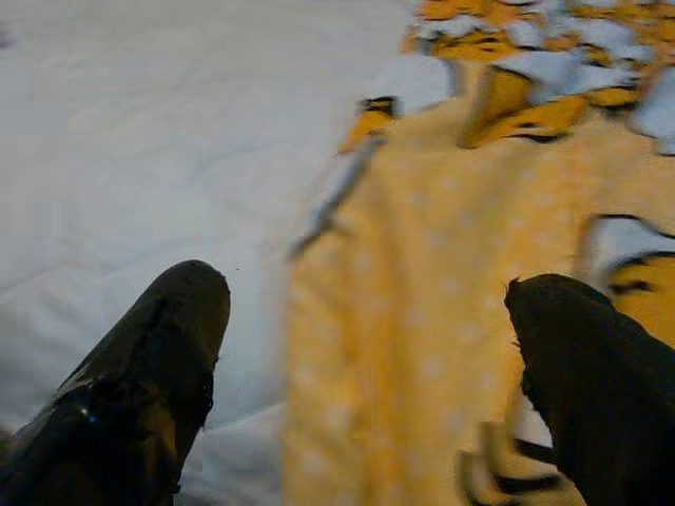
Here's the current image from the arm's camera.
what is distance of point (x=482, y=188) to the camera -> About 26.4 centimetres.
Let me know the depth of point (x=268, y=127). -> About 38.3 centimetres.
Please tell me the depth of point (x=465, y=117) as seen from the camera. -> About 30.5 centimetres.
What distance is there between point (x=465, y=117) and point (x=482, y=188)? -> About 7.0 centimetres.
How far would I have to move to get from point (x=378, y=84) to point (x=268, y=127) in a straight line? -> About 10.3 centimetres.
Please tell me the depth of point (x=378, y=84) as seen from the camera. -> About 36.4 centimetres.
